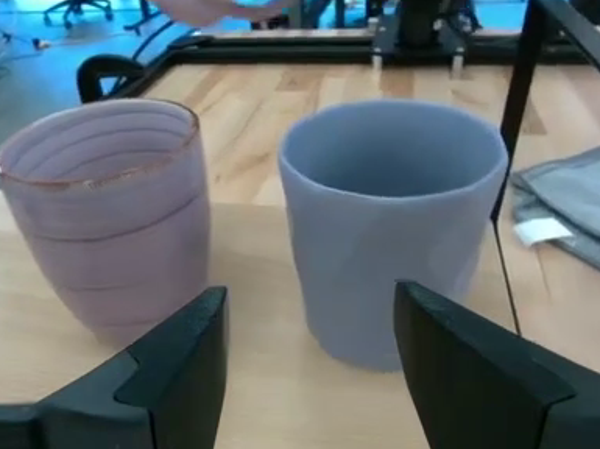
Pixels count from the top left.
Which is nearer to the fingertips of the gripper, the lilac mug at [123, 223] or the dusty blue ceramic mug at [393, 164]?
the lilac mug
